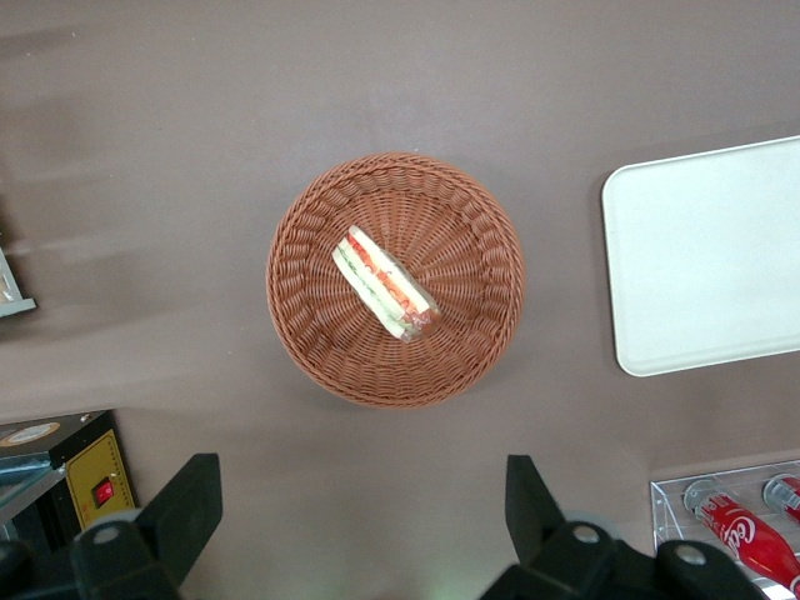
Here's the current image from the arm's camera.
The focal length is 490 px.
The along-axis distance from the fingertips to the basket at (313, 325) works out to 42.6 centimeters.
The off-center distance of the basket at (313, 325) from the gripper centerline is 9.5 centimeters to the left.
